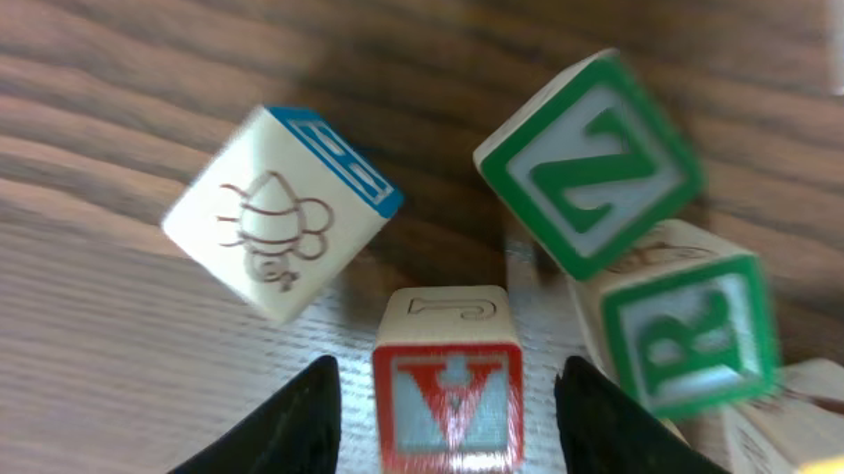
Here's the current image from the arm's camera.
I need the distance between the fingertips and the small cube seen at (808, 431). Answer in a sentence. Distance from the claw tips to the small cube seen at (808, 431) is estimated at 8.1 cm.
I need the distance between the fingertips and the wooden block seen at (447, 350). Answer in a sentence. Distance from the claw tips to the wooden block seen at (447, 350) is estimated at 1.4 cm.
